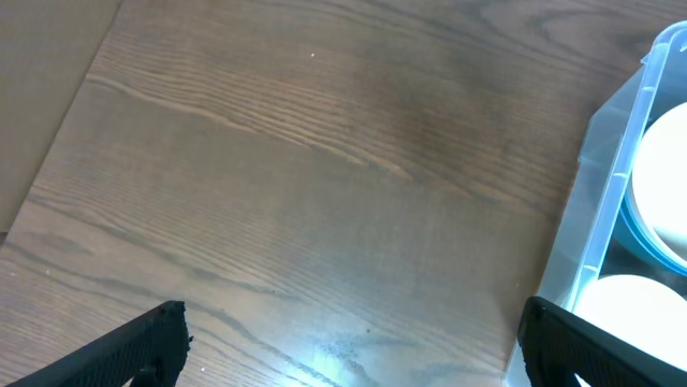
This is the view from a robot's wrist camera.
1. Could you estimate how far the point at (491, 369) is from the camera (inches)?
roughly 15.0in
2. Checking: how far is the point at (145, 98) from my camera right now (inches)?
roughly 19.9in
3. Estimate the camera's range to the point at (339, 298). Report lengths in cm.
roughly 41.7cm
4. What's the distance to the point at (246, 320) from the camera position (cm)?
roughly 42.5cm
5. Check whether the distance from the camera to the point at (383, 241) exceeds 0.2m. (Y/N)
Y
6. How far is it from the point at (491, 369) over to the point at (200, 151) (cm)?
roughly 45.0cm
